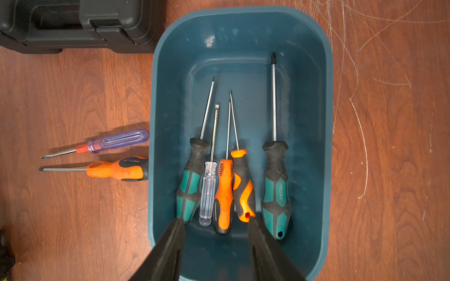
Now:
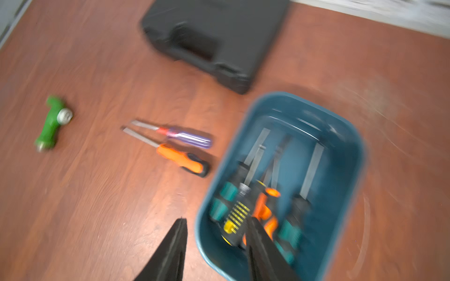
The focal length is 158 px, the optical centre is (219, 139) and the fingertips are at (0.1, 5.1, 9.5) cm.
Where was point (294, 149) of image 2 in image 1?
[246, 86]
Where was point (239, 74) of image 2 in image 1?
[125, 20]
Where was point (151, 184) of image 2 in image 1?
[106, 214]
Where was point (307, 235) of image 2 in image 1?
[296, 181]
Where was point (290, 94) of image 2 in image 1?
[199, 12]
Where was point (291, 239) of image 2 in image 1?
[277, 197]
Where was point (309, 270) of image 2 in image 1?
[311, 224]
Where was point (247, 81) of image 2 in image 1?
[141, 25]
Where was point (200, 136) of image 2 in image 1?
[130, 131]
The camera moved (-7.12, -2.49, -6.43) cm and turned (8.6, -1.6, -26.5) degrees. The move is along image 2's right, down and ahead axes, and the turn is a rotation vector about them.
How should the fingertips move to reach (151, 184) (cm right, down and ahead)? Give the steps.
Match in image 1: (106, 214)
Lens distortion: small
With the camera's turn undone = (106, 214) rotated by (-8.6, 1.6, 26.5) degrees = (79, 180)
Shift in x = 79 − 151 = -72 px
Pixels from centre = 79 − 219 = -140 px
Depth = (focal length × move right − pixels from centre × move ahead) / shift = (158 × (-7.12) − (-140) × (-6.43)) / (-72) = (-1124.96 − 900.2) / (-72) = -2025.16 / (-72) = 28.1 cm
Right of the camera ≈ -12.1 cm
Down from the camera ≈ 7.6 cm
Offset = (right, down, depth) − fingertips = (-12.1, 7.6, 28.1) − (0.1, 5.1, 9.5) = (-12.2, 2.5, 18.6) cm
Between the fingers? no
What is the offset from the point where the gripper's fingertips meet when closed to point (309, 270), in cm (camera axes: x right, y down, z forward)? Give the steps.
Match in image 1: (311, 224)
Lens distortion: small
With the camera's turn undone = (311, 224) rotated by (-8.6, 1.6, 26.5) degrees = (268, 298)
Shift in x = 268 − 309 = -41 px
Pixels from centre = 268 − 219 = 49 px
Depth = (focal length × move right − pixels from centre × move ahead) / shift = (158 × (-7.12) − 49 × (-6.43)) / (-41) = (-1124.96 − (-315.07)) / (-41) = -809.89 / (-41) = 19.8 cm
Right of the camera ≈ 11.4 cm
Down from the camera ≈ 15.5 cm
Offset = (right, down, depth) − fingertips = (11.4, 15.5, 19.8) − (0.1, 5.1, 9.5) = (11.3, 10.4, 10.3) cm
Between the fingers? no
